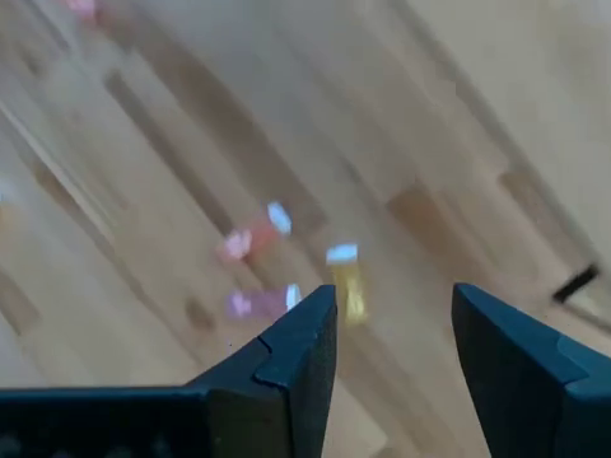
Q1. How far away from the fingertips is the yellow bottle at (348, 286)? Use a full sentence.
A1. The straight-line distance between the gripper tips and the yellow bottle at (348, 286) is 266 millimeters.

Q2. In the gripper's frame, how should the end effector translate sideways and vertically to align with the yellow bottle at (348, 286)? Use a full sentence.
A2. The in-plane displacement from the gripper axis to the yellow bottle at (348, 286) amounts to 24 millimeters to the left and 124 millimeters down.

